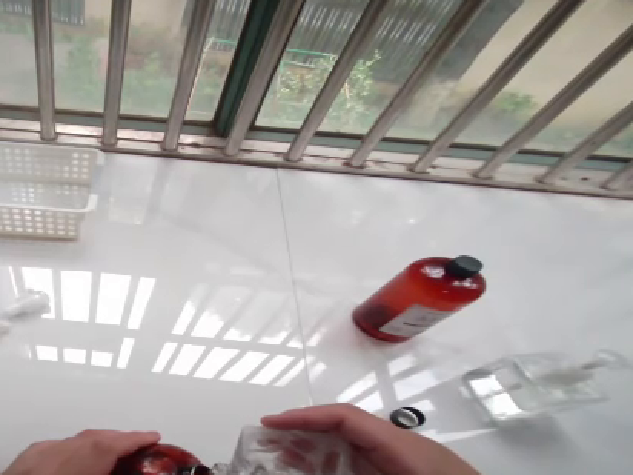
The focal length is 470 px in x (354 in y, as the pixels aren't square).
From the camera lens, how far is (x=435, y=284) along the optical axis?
21.90 inches

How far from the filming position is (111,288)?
3.593 ft

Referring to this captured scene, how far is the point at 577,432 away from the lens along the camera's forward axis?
0.603 meters

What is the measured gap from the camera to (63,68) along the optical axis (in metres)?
3.574

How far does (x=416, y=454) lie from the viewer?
0.288 meters

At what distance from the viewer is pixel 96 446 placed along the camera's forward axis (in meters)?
0.258

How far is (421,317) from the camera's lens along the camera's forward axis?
0.565m
